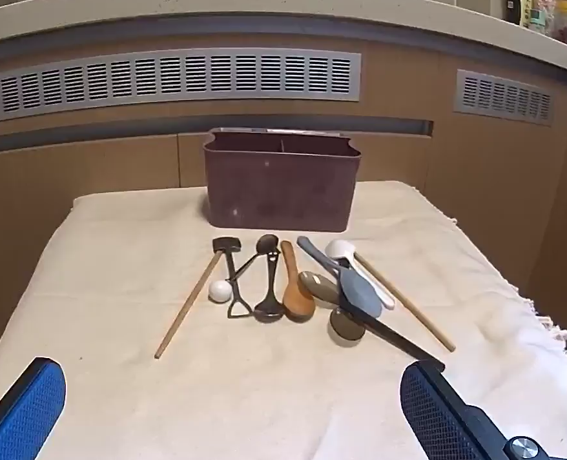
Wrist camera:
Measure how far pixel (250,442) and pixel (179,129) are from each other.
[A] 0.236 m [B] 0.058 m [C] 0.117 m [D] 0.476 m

[D]

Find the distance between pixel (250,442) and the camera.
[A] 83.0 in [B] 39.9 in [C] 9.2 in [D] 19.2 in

[C]

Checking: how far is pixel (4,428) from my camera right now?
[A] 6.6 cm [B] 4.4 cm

[A]

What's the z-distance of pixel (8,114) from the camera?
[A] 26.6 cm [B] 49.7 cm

[B]

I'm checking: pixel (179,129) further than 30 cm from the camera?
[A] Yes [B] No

[A]

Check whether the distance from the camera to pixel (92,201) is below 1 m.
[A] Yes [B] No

[A]

